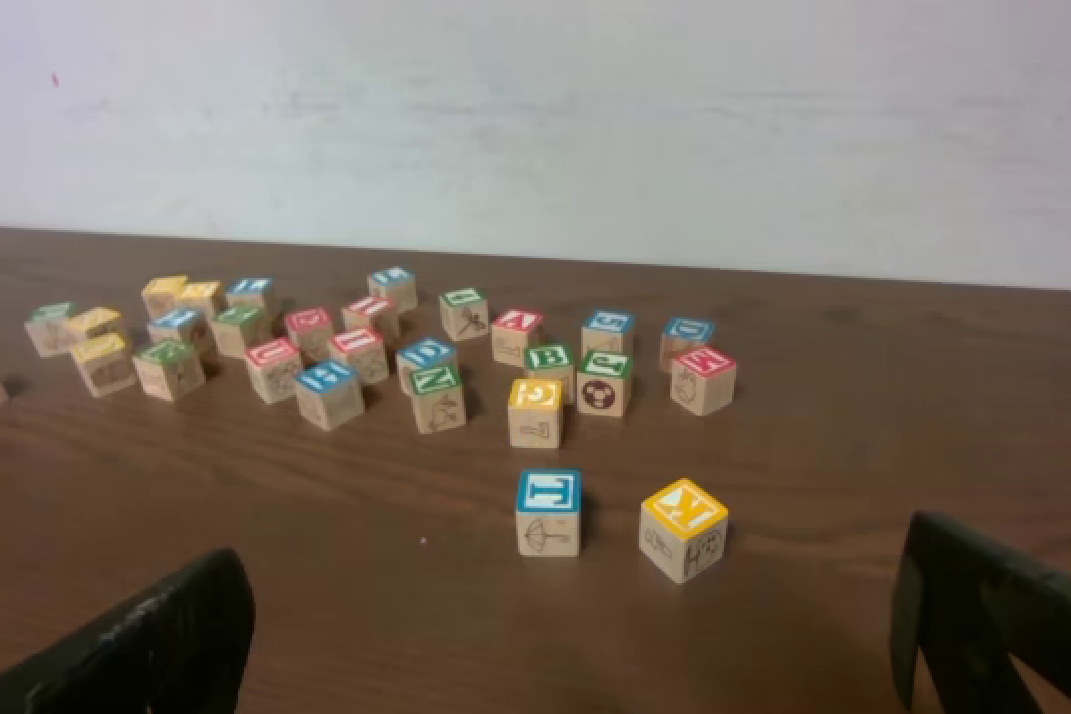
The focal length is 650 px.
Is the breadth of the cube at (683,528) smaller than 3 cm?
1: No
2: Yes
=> 1: No
